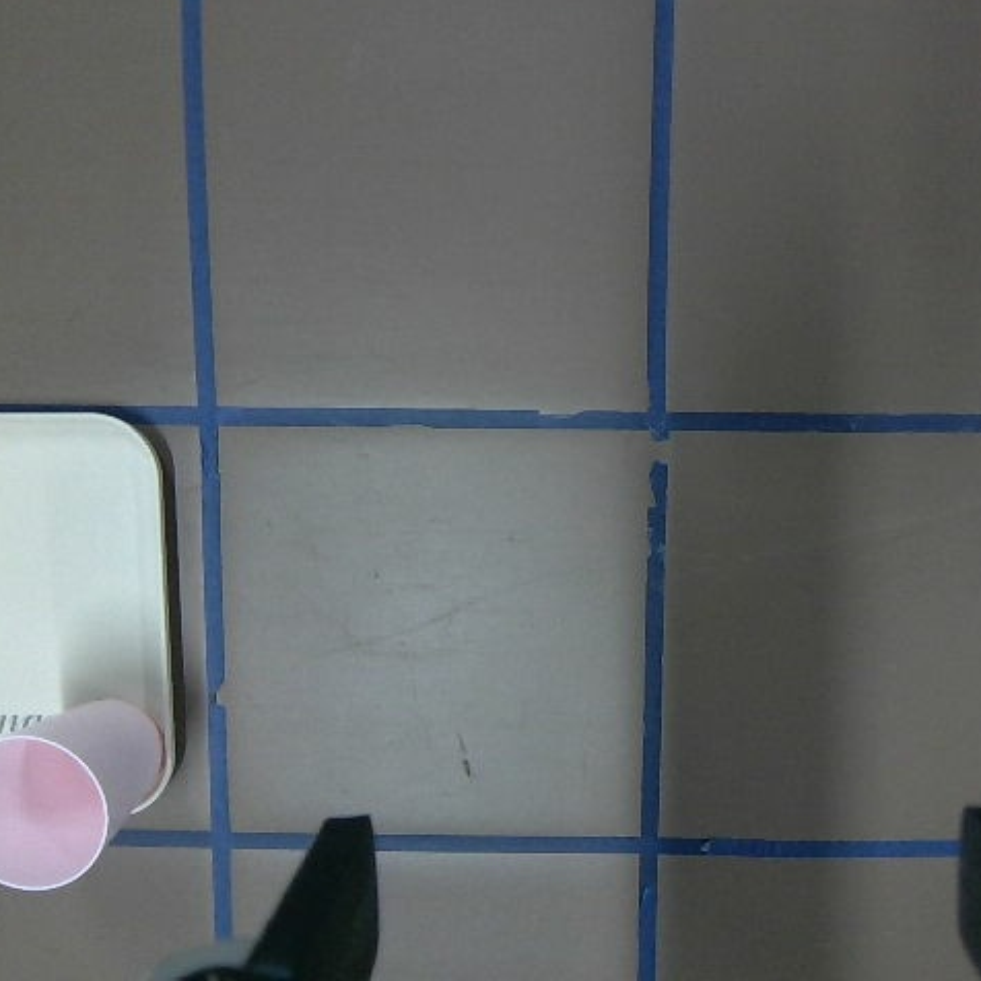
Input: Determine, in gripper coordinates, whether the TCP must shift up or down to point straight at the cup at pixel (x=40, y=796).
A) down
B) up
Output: A
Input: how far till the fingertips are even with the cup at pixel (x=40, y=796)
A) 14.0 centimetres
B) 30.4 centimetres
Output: B
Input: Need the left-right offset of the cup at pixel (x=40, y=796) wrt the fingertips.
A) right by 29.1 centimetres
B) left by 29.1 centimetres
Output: B
